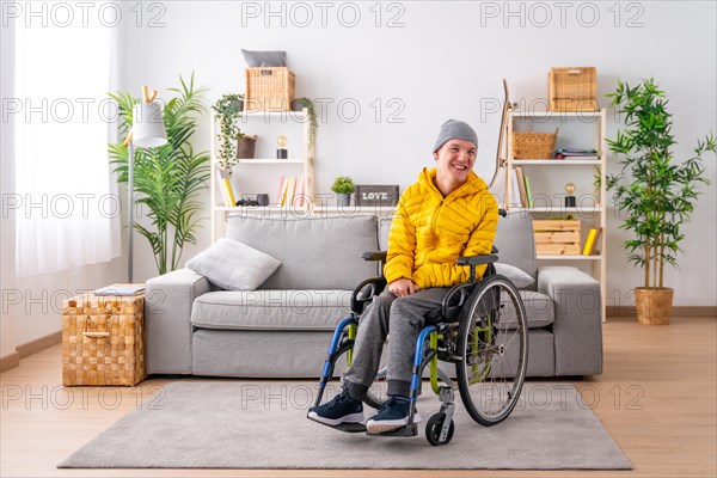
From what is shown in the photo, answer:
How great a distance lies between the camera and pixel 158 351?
13.5 ft

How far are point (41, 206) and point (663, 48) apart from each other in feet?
14.0

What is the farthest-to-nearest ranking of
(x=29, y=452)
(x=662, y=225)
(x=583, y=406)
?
(x=662, y=225) → (x=583, y=406) → (x=29, y=452)

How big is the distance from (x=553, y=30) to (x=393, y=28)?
1130 mm

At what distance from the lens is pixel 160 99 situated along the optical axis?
643cm

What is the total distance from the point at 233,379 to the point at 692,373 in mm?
2198

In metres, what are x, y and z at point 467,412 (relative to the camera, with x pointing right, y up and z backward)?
(0.41, -0.66, -3.36)

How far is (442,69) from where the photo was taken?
633 cm

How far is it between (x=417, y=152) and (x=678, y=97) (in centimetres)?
186

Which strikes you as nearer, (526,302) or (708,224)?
(526,302)

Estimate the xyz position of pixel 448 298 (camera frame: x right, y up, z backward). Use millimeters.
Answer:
(308, -202, -3035)

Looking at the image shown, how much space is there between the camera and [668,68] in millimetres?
6227

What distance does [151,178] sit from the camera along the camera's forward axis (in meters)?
6.12

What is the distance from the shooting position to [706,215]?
6.25 meters

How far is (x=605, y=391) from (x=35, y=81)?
3447 millimetres

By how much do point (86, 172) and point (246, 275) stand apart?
72.7 inches

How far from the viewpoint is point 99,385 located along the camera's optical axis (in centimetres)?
397

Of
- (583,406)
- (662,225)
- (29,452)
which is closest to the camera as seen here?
(29,452)

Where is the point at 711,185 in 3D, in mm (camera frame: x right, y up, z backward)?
(2471, 372, -6227)

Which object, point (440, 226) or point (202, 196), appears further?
point (202, 196)

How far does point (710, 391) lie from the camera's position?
390cm

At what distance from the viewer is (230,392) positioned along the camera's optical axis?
3.86 m

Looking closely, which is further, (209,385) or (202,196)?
(202,196)
